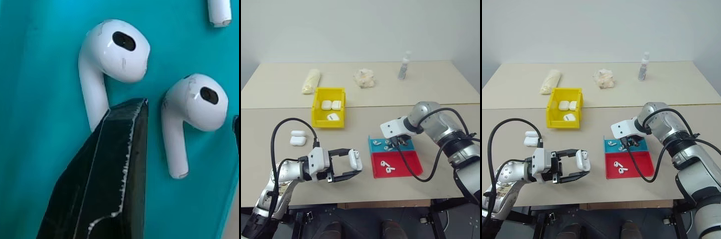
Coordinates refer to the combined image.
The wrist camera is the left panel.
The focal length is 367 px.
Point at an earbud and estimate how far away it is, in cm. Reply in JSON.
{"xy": [193, 103], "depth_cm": 9.4}
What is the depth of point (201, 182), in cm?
11.0
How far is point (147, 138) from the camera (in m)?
0.101
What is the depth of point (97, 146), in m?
0.071
